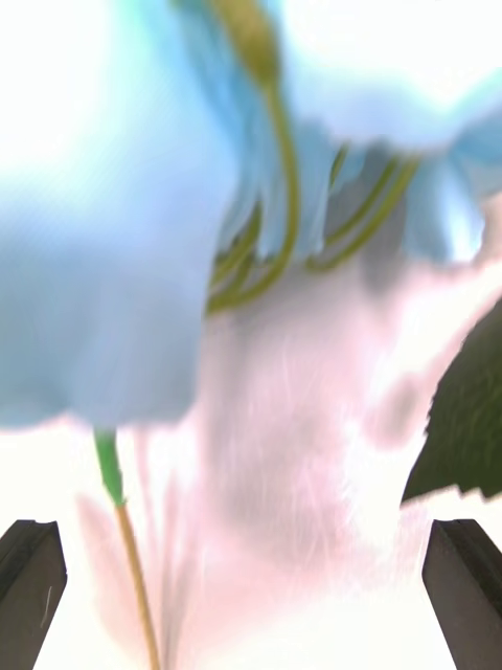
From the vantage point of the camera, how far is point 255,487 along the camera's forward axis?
5.07 inches

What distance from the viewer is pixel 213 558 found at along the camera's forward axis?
14.0 centimetres

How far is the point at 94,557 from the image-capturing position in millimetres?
139

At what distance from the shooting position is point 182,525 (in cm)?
13.4

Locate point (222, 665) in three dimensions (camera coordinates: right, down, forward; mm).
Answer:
(-10, 129, 158)

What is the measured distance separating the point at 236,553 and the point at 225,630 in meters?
0.04

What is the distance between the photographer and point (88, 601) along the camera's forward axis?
148 mm

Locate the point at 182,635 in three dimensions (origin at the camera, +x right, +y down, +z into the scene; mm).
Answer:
(-25, 113, 152)

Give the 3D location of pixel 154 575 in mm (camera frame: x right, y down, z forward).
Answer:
(-33, 84, 143)

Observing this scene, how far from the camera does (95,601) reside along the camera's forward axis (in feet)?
0.48

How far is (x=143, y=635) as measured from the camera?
0.506ft

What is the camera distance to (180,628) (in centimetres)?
15.3

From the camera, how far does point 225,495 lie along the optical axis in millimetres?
130

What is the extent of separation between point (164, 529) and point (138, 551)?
0.01 metres
